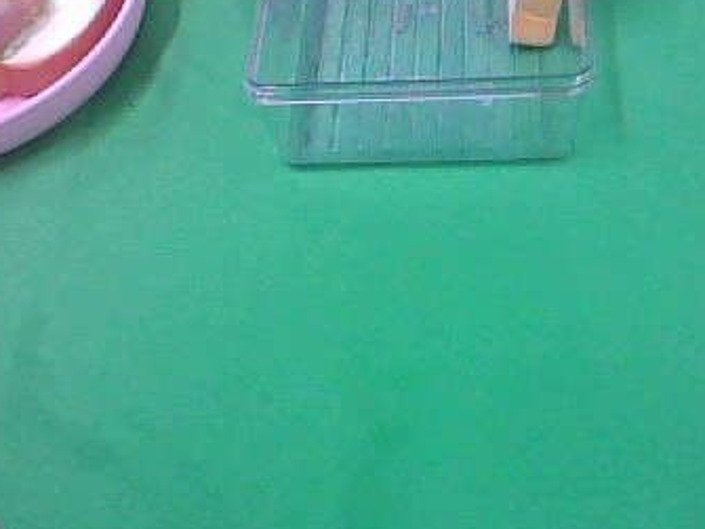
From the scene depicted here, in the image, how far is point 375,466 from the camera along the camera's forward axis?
1.148 feet

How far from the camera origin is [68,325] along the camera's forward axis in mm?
399

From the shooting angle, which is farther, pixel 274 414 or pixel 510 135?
pixel 510 135

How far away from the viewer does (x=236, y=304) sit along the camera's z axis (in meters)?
0.397

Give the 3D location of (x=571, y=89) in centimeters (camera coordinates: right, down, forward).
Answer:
(8.0, -6.4, 38.5)

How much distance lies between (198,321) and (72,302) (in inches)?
2.03

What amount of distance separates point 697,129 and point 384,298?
0.480ft

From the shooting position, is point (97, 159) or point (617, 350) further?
point (97, 159)

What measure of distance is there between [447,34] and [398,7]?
0.029m

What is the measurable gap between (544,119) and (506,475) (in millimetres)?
140

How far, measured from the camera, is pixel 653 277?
15.06 inches

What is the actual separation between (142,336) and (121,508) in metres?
0.068

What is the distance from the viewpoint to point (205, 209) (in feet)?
1.399

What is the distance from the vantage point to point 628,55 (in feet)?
1.481

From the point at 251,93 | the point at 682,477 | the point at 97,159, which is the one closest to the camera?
the point at 682,477

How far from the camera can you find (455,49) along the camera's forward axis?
18.27 inches

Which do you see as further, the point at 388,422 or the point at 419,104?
the point at 419,104

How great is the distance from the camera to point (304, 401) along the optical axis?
36.8 centimetres

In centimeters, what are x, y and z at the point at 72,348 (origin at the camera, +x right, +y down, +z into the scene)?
(-10.4, 3.1, 39.3)

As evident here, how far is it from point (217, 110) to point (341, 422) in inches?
6.46

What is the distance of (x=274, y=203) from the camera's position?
1.391 ft

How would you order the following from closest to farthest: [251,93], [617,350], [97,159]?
[617,350] → [251,93] → [97,159]

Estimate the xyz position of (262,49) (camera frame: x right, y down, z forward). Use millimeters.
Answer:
(-35, -84, 417)
